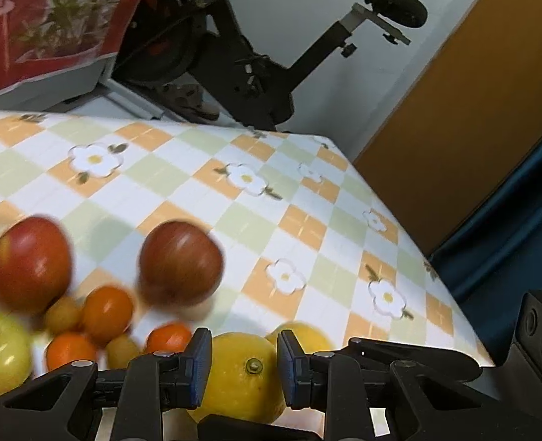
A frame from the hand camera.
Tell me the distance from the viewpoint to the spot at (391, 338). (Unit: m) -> About 0.367 metres.
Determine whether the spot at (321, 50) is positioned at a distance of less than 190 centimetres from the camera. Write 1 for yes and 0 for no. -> 1
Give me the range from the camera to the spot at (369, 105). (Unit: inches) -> About 51.9 inches.
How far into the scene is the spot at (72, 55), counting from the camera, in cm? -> About 90.3 centimetres.
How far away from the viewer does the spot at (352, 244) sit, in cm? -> About 44.7 centimetres.
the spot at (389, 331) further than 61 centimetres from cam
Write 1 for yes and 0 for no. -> 0
